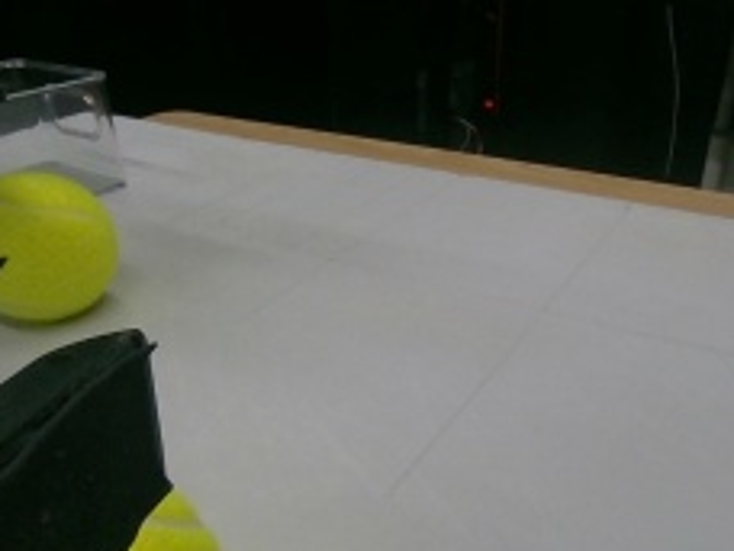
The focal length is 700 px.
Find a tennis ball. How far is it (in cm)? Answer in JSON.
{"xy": [33, 233], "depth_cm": 28.9}
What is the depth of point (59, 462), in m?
0.066
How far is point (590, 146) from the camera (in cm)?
173.3
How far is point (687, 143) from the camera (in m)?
1.564
